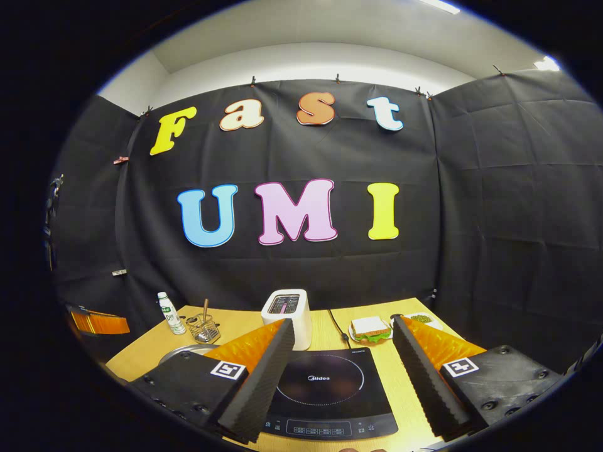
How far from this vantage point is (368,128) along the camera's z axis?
973 mm

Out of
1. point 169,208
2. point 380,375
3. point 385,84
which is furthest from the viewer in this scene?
point 385,84

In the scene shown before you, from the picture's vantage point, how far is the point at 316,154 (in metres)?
0.95

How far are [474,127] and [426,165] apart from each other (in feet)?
1.37

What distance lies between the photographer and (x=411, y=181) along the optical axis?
960 mm

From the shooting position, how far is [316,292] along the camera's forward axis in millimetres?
944

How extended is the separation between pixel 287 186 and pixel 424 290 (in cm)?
98.6

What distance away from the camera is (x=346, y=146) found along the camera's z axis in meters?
0.96

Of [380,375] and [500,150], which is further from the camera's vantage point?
[500,150]

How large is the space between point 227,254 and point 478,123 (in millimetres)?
1517

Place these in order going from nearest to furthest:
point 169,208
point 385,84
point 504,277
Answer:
point 504,277 → point 169,208 → point 385,84

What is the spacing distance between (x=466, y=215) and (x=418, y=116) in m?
0.81

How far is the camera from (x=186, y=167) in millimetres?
893

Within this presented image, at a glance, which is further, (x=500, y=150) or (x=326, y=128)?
(x=326, y=128)

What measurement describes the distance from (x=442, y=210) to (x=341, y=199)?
601 millimetres

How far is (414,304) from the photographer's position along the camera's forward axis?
694mm

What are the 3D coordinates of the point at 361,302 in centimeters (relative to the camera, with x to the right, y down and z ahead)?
(29.4, 44.7, 94.3)

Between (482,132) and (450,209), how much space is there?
0.54 m

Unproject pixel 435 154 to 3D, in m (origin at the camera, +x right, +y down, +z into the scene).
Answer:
(0.796, -0.520, 0.975)

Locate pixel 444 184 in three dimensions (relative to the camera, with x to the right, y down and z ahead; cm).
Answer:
(79.2, -28.1, 91.9)

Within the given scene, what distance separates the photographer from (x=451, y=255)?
2.826 ft

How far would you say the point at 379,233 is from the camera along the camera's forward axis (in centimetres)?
94.9

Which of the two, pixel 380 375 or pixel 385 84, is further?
pixel 385 84
